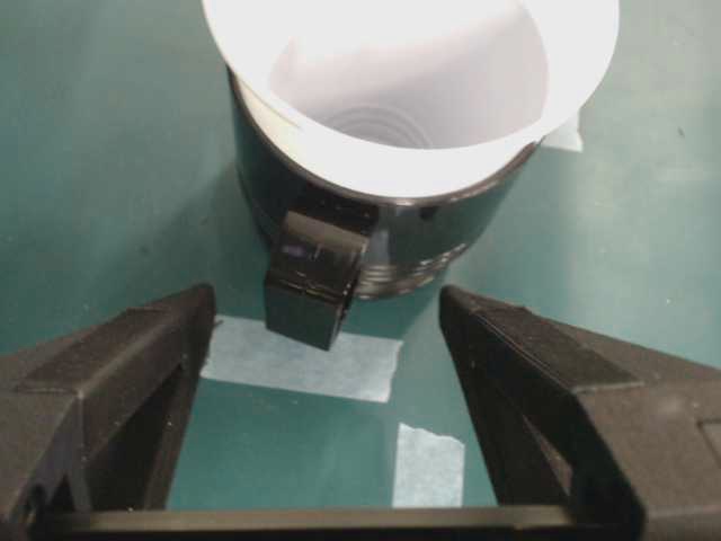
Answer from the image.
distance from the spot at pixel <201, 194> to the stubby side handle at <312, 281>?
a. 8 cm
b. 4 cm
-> a
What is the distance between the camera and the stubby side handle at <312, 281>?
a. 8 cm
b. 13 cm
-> b
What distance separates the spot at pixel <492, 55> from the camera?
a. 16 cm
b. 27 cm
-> a
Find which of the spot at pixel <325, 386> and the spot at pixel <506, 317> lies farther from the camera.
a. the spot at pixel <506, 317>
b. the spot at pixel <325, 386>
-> b
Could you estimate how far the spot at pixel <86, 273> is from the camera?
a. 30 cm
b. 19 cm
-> b
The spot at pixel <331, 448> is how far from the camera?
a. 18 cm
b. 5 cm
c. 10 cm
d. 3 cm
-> a
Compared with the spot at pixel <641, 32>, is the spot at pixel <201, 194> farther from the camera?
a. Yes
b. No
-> b
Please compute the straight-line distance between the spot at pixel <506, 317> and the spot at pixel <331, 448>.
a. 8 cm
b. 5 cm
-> a
